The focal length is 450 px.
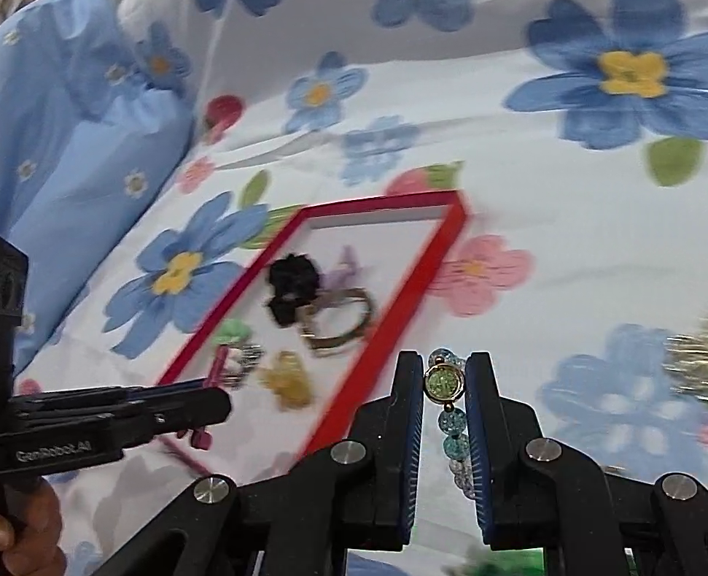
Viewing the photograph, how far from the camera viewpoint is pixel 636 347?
217 millimetres

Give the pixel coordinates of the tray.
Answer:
(386, 309)

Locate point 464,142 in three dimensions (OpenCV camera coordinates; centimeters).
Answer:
(11.2, -15.0, 43.7)

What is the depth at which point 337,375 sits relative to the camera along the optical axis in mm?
320

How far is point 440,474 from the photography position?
0.229 meters

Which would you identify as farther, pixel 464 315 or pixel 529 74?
pixel 529 74

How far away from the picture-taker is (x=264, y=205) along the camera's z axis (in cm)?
57.1

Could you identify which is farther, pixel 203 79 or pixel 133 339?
pixel 203 79

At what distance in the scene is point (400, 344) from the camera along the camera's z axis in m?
0.312

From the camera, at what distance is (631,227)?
27.1 cm

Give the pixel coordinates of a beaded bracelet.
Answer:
(445, 381)

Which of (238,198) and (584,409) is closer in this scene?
(584,409)

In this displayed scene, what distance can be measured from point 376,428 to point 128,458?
30.2 centimetres

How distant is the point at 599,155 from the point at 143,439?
382 mm

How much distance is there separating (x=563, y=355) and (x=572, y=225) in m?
0.113

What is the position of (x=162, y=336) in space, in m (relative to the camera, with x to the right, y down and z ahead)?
(-0.217, 0.057, 0.475)

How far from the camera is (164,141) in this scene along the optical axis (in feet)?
2.497

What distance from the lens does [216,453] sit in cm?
32.0

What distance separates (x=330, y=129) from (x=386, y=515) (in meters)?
0.568
